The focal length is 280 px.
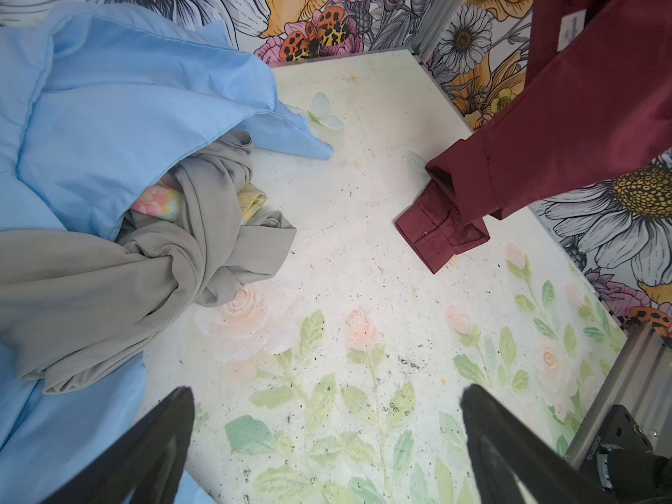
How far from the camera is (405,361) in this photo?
37.0 centimetres

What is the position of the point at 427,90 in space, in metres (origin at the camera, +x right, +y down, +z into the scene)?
(0.200, -0.331, 0.612)

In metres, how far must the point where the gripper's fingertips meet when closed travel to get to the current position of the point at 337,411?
0.255

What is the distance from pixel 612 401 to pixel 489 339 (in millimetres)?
231

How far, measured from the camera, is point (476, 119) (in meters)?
0.677

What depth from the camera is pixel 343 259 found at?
39.5 centimetres

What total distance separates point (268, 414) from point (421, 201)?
36.6 cm

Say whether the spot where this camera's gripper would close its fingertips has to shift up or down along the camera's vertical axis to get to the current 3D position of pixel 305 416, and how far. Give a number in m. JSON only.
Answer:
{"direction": "down", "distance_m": 0.117}

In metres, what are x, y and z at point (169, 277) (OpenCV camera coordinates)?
(-0.140, 0.020, 0.235)

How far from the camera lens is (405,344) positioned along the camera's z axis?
37.9 centimetres

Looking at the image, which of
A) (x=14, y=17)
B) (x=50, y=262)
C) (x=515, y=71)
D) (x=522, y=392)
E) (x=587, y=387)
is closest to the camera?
(x=50, y=262)

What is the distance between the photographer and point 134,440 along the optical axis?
0.069 meters

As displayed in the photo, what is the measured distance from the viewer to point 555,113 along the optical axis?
31.6 cm

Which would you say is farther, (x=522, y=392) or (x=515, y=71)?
(x=515, y=71)

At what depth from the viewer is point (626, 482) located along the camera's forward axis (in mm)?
368

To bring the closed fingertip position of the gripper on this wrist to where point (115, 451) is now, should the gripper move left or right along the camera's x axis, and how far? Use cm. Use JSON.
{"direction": "left", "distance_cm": 4.8}

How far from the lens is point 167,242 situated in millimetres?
243

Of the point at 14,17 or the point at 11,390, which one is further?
the point at 14,17

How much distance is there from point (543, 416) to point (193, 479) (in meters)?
0.447

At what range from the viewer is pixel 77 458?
0.186 m

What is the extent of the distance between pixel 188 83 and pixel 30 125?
0.178 meters

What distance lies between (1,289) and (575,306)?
73.1 centimetres

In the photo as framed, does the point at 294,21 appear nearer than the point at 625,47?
No

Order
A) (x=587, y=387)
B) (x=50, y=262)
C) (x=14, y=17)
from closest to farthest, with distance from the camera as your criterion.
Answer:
1. (x=50, y=262)
2. (x=14, y=17)
3. (x=587, y=387)

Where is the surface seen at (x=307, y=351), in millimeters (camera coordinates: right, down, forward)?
(-34, 108, 334)

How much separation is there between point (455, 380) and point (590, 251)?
451mm

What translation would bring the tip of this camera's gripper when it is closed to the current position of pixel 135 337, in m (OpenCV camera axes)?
(-0.163, 0.018, 0.138)
